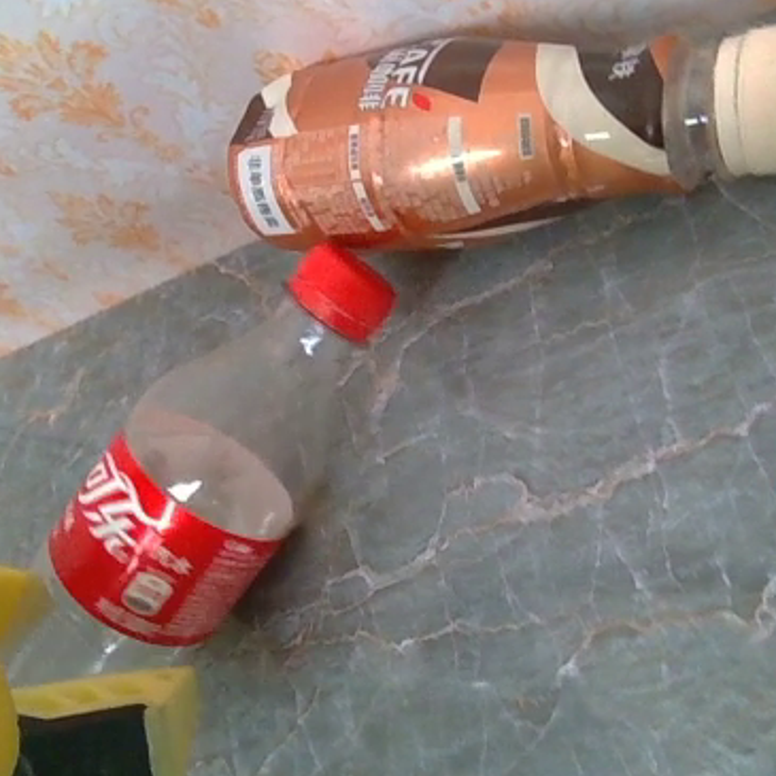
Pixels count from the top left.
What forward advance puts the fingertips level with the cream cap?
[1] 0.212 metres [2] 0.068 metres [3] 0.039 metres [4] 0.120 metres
[4]
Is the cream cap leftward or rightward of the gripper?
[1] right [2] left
[1]
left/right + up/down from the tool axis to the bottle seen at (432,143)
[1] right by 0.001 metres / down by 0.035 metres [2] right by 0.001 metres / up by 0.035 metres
[2]
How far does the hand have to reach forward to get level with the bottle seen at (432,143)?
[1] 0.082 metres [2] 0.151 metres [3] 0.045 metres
[2]
